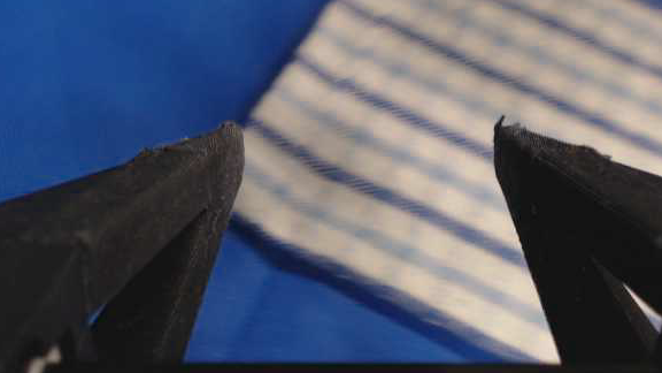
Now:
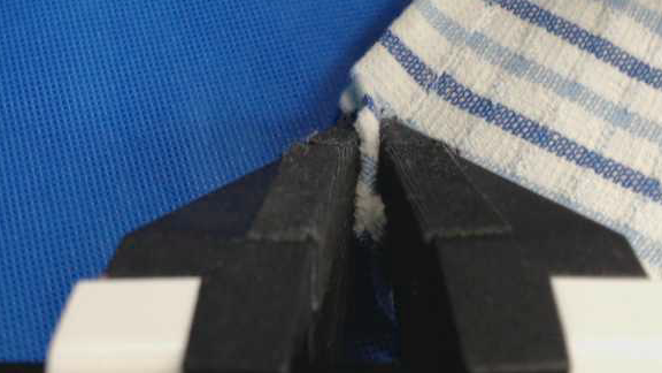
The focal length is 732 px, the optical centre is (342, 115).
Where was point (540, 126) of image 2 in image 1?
[358, 133]
